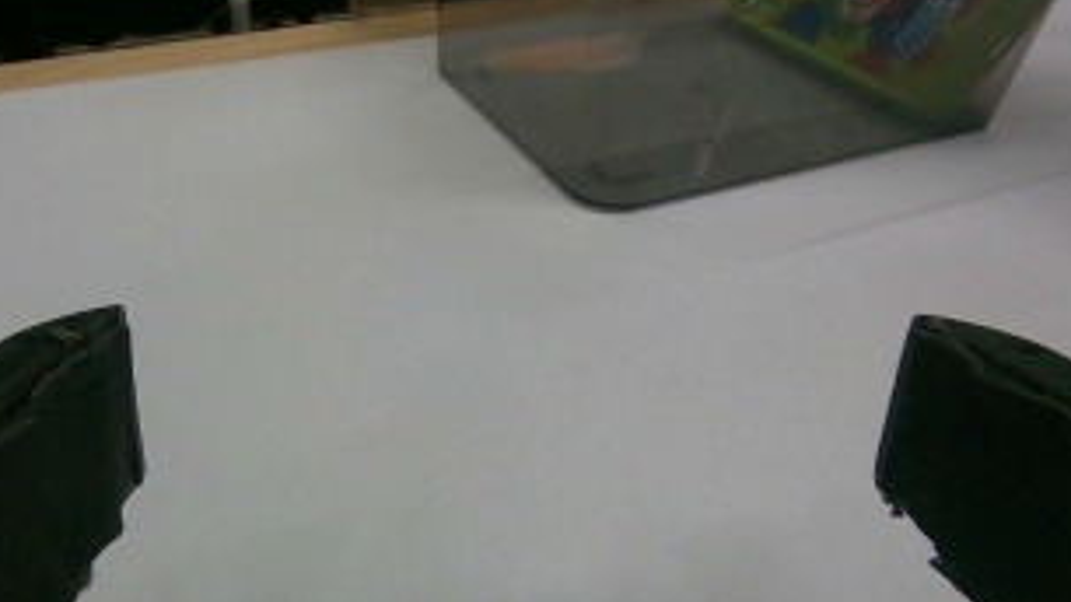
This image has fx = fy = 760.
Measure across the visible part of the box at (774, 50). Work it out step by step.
Physical span: about 25.4 cm
Edges: (439, 50), (1023, 50)
Span in pixels = 1023 - 439 = 584 px
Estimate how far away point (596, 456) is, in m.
0.200
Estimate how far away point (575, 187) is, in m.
0.295
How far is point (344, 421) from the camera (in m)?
0.209
